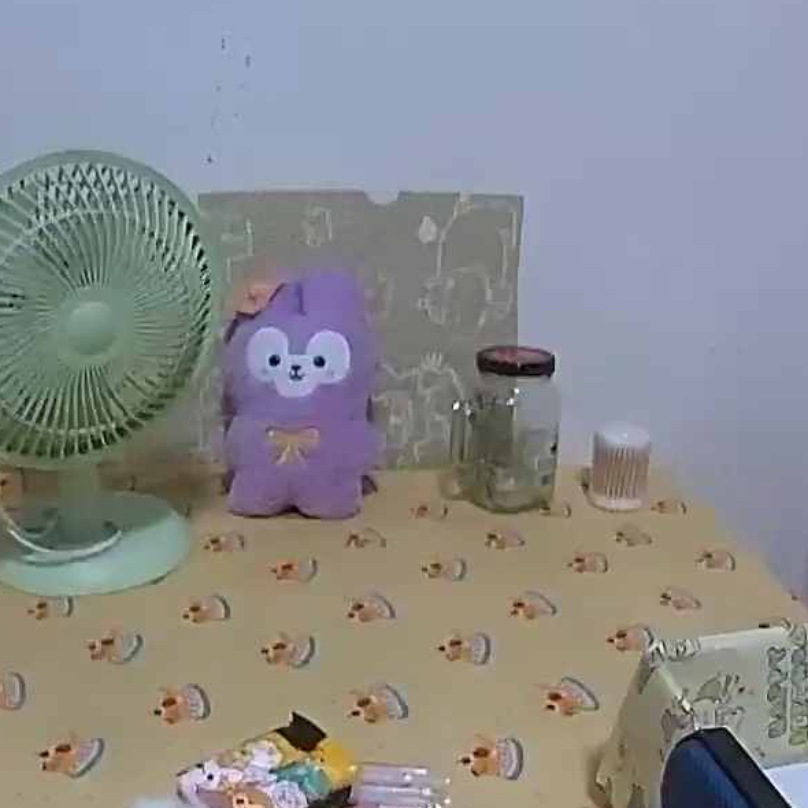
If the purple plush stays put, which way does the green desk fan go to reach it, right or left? right
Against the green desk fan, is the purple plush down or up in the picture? down
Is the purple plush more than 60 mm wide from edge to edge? yes
